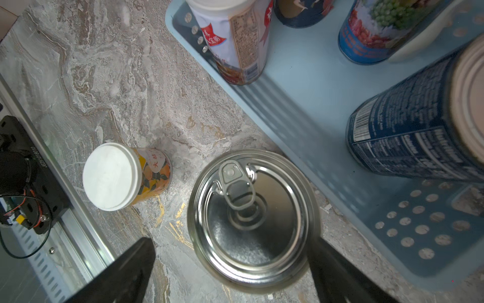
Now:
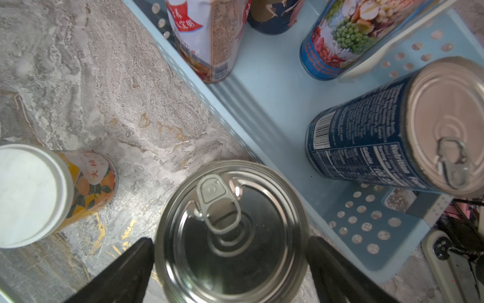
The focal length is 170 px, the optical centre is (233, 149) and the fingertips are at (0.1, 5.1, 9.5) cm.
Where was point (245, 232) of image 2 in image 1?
[260, 211]
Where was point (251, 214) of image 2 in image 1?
[265, 197]
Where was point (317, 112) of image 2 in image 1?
[361, 102]
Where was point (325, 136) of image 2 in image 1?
[365, 126]
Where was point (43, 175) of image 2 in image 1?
[124, 163]
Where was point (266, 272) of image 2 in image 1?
[278, 249]
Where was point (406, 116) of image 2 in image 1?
[451, 95]
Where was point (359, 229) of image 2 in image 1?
[412, 231]
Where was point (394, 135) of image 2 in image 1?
[437, 118]
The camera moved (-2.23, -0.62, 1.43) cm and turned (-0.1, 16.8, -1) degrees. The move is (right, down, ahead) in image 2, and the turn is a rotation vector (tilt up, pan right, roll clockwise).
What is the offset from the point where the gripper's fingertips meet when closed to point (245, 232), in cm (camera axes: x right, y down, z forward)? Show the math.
Match in image 1: (260, 211)
Lens distortion: small
With the camera's turn undone = (260, 211) rotated by (0.1, -16.8, 1) degrees = (209, 211)
Parallax in x = 209 - 245 = -36 px
Pixels from centre = 209 - 233 = -24 px
Depth = (focal length * move right - pixels from centre * move ahead) / parallax = (170 * (-2.23) - (-24) * 1.43) / (-36) = (-379.1 - (-34.32)) / (-36) = -344.78 / (-36) = 9.6 cm
Right of the camera ~ 0.7 cm
Down from the camera ~ 4.3 cm
From the fingertips = (right, down, depth) - fingertips = (0.7, 4.3, 9.6) - (0.1, 5.1, 9.5) = (0.6, -0.8, 0.1) cm
Between the fingers? yes
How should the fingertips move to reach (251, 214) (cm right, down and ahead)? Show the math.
Match in image 1: (265, 197)
Lens distortion: small
With the camera's turn undone = (265, 197) rotated by (0.1, -16.8, 1) degrees = (214, 196)
Parallax in x = 214 - 251 = -37 px
Pixels from centre = 214 - 233 = -19 px
Depth = (focal length * move right - pixels from centre * move ahead) / parallax = (170 * (-2.23) - (-19) * 1.43) / (-37) = (-379.1 - (-27.17)) / (-37) = -351.93 / (-37) = 9.5 cm
Right of the camera ~ 1.0 cm
Down from the camera ~ 3.4 cm
From the fingertips = (right, down, depth) - fingertips = (1.0, 3.4, 9.5) - (0.1, 5.1, 9.5) = (0.9, -1.7, 0.0) cm
Between the fingers? maybe
